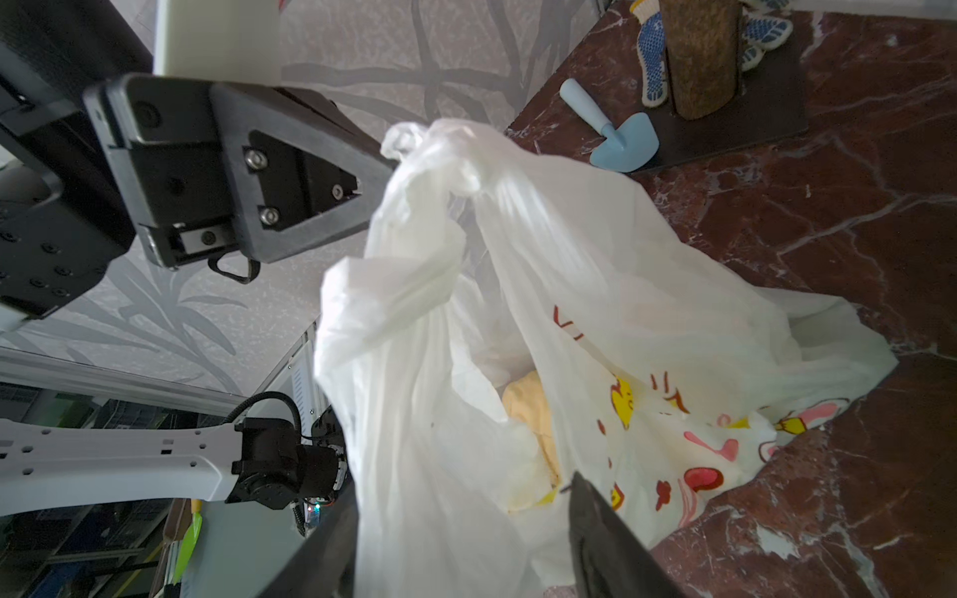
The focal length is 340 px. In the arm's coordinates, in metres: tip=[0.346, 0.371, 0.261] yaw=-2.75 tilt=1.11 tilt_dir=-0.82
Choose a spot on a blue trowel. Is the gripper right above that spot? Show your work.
Blue trowel: pixel (629, 146)
Spot straight below the gripper: (469, 492)
Error right in the image: about 0.066 m
Error up in the image: about 0.346 m
Image right, in the arm's axes = (cos(yaw), sin(yaw)) = (cos(-2.75), sin(-2.75)) = (-0.924, -0.382)
Image up, in the arm's axes = (-sin(yaw), cos(yaw)) = (0.382, -0.924)
Move = error right * image right + error up * image up = 0.066 * (-0.924, -0.382) + 0.346 * (0.382, -0.924) = (0.071, -0.345) m
Goal = tip + move = (0.346, 0.371) + (0.071, -0.345) = (0.417, 0.026) m
Length of the move = sqrt(0.071^2 + (-0.345)^2) = 0.352 m
Lined up (within 0.02 m)? 0.352 >= 0.02, so no
